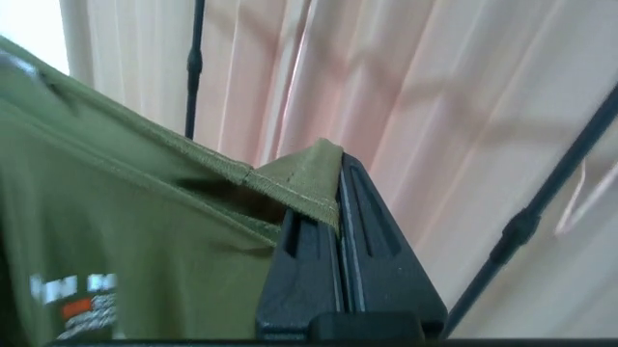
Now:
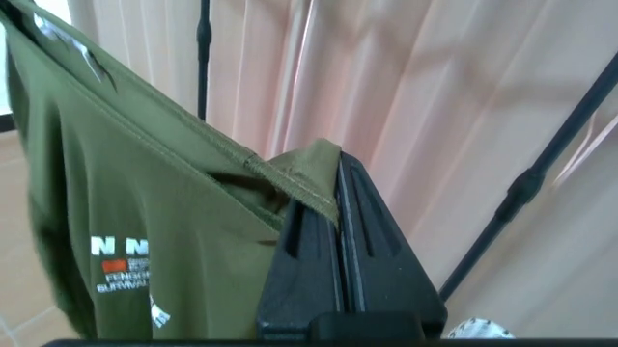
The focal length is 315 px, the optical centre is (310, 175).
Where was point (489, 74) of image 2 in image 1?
[479, 110]
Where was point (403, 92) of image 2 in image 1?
[393, 125]
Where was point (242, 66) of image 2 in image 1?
[233, 94]
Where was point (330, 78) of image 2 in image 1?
[321, 109]
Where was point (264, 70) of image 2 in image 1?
[254, 99]
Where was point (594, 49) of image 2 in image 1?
[581, 89]
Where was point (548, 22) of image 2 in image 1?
[536, 62]
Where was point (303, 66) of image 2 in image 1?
[294, 97]
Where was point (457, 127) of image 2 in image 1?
[448, 162]
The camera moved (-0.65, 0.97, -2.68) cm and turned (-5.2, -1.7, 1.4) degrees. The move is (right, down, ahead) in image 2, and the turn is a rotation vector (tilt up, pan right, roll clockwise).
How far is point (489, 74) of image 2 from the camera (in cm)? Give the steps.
Same point in image 1: (479, 110)
Lens distortion: small
With the camera's turn undone = (479, 110) rotated by (5.2, 1.7, -1.4) degrees = (493, 74)
Parallax in x = 493 - 489 = 4 px, too small to triangulate
Depth by eye ≈ 65.6 cm
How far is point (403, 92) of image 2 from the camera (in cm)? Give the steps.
Same point in image 1: (393, 125)
Lens distortion: small
With the camera's turn undone = (393, 125) rotated by (5.2, 1.7, -1.4) degrees = (403, 92)
Parallax in x = 403 - 403 = 0 px, too small to triangulate
Depth by eye ≈ 77.9 cm
